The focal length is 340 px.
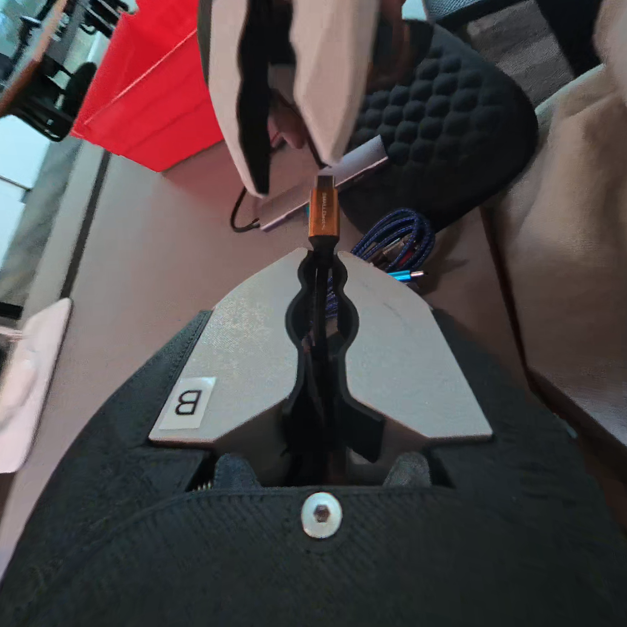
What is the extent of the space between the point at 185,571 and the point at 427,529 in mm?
33

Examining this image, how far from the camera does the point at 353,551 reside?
0.049 meters

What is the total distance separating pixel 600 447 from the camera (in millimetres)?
144

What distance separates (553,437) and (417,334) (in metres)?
0.037

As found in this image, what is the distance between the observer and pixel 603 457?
145 millimetres

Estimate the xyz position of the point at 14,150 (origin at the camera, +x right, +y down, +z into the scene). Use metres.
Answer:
(-3.710, -2.071, 4.191)

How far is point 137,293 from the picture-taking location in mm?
404

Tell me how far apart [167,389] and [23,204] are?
18.434 feet

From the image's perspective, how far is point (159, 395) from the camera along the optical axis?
7.9 cm

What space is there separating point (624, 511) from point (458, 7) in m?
0.394

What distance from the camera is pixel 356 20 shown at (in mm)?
94

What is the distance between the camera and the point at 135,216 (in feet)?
1.549

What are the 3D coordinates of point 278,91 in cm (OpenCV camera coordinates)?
(-1.7, -10.7, 15.4)

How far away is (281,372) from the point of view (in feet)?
0.274

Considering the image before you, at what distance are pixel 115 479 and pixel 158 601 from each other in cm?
2.3

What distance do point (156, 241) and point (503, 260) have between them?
38.1 cm

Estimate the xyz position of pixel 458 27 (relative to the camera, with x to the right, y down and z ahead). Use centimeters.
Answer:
(14.2, -28.3, 30.2)

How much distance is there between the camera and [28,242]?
3576 millimetres
